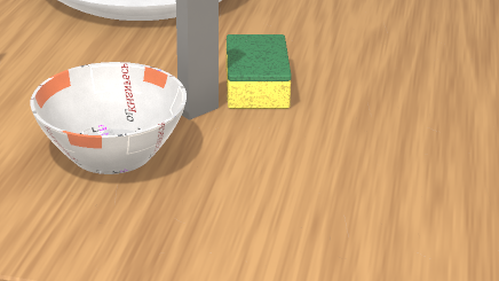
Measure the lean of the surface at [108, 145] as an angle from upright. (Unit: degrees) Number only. 20
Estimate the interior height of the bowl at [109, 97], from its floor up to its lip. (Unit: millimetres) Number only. 49
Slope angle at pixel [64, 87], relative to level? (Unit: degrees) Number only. 67
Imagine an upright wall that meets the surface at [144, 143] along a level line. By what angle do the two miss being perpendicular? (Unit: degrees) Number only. 65
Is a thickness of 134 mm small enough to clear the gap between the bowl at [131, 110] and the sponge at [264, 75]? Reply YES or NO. NO
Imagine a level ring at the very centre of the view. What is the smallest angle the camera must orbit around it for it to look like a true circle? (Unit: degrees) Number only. 59
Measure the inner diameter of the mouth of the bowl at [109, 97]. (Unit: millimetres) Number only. 119
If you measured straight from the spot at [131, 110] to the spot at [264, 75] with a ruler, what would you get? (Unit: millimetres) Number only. 121
